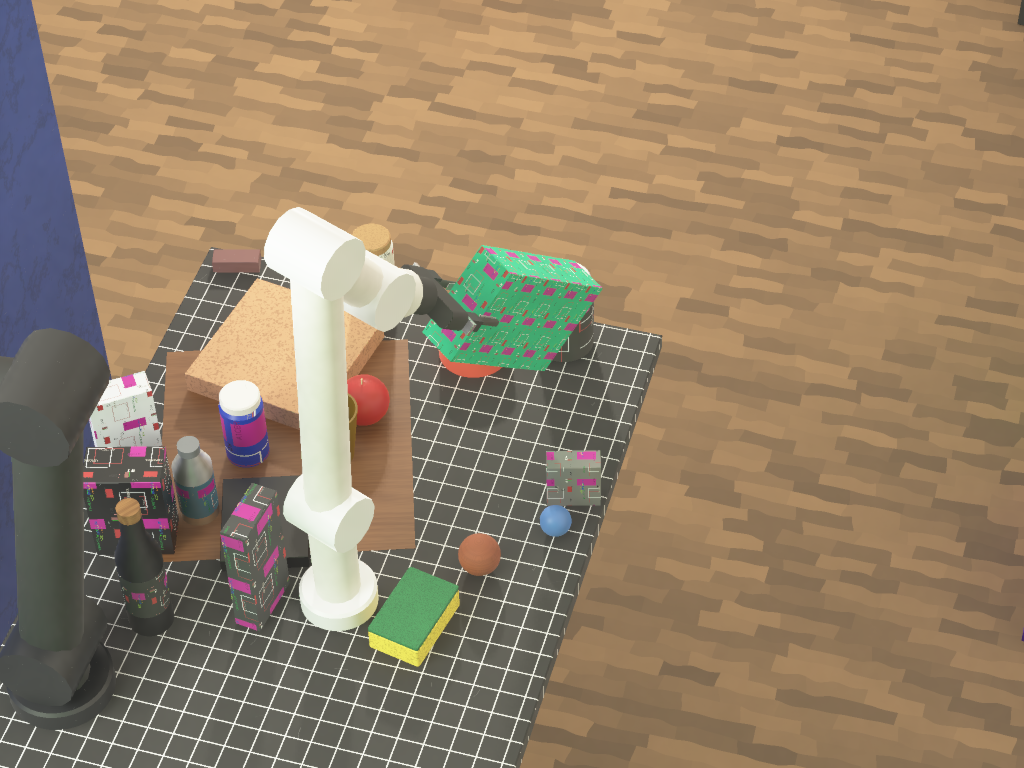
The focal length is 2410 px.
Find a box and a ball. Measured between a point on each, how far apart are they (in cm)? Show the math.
Box: at (520, 306), depth ≈ 313.7 cm
Ball: at (479, 554), depth ≈ 318.2 cm
Offset across the image ≈ 33.0 cm
Depth offset = 318.2 − 313.7 = 4.5 cm
Total distance = √(offset across the image² + depth offset²) = √(33.0² + 4.5²) = 33.3 cm
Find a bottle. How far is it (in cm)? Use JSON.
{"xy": [195, 483], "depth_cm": 322.3}
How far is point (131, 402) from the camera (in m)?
3.23
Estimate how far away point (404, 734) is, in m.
3.06
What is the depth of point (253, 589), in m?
3.10
